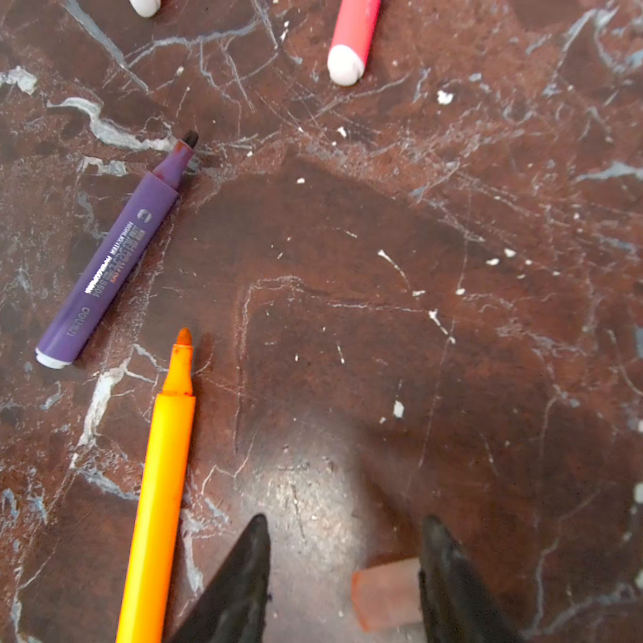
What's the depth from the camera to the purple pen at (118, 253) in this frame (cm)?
16.7 cm
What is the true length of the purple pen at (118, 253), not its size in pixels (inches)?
4.8 in
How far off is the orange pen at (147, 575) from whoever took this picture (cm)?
13.6 cm
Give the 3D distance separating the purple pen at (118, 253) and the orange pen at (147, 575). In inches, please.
5.0 in
